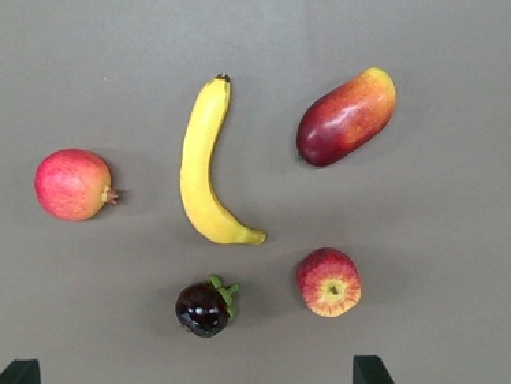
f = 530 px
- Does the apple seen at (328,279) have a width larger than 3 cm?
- Yes.
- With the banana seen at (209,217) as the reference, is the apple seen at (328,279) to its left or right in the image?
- Right.
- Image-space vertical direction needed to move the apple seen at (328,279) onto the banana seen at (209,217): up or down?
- Up.
